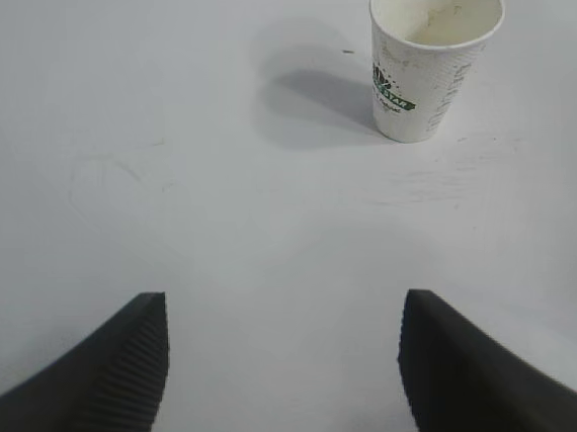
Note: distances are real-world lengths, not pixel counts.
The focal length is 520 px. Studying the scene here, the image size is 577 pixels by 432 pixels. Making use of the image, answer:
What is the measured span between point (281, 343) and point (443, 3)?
0.915 ft

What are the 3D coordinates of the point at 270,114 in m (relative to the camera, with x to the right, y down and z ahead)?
(-0.016, -0.091, 0.466)

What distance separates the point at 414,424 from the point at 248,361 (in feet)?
0.377

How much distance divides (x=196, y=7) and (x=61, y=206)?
252 millimetres

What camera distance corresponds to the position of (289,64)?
49.5 centimetres

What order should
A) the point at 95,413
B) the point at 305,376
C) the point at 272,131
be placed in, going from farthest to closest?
the point at 272,131, the point at 305,376, the point at 95,413

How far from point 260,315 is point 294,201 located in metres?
0.097

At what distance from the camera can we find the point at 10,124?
471mm

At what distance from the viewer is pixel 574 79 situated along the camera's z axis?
0.471 m

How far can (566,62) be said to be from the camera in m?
0.482

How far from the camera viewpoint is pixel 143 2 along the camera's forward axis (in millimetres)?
545

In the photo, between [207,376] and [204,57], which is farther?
[204,57]

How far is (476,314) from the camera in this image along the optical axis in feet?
1.215

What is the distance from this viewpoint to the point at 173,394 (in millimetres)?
353

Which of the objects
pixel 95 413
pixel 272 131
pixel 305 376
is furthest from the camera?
pixel 272 131

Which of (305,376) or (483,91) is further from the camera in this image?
(483,91)

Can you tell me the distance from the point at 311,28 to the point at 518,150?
9.02 inches

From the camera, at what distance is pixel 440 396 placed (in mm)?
100

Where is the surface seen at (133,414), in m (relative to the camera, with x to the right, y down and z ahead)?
(-0.029, 0.037, 0.100)

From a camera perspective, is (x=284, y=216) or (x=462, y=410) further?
(x=284, y=216)

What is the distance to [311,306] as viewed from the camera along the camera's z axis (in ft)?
1.240

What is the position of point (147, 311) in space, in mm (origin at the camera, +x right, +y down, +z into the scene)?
(-29, 19, 107)

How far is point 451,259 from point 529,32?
26.1 cm
